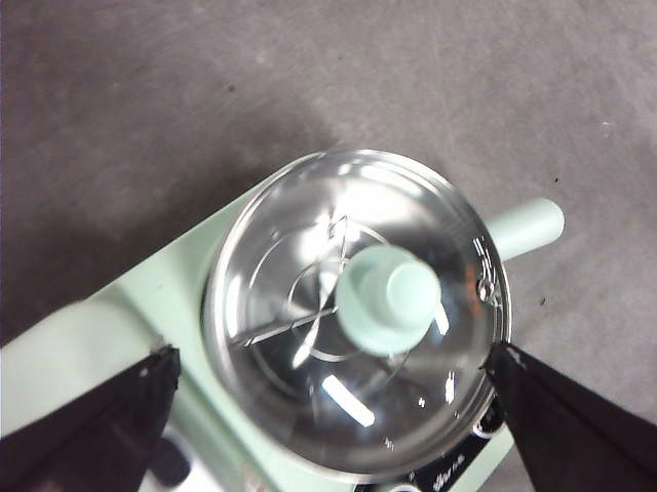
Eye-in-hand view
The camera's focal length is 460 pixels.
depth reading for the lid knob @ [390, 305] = 188 mm
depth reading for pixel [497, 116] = 462 mm
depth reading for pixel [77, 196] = 331 mm
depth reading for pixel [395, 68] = 435 mm
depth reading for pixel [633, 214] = 494 mm
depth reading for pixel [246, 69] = 389 mm
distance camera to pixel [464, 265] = 254 mm
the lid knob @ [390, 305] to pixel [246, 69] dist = 281 mm
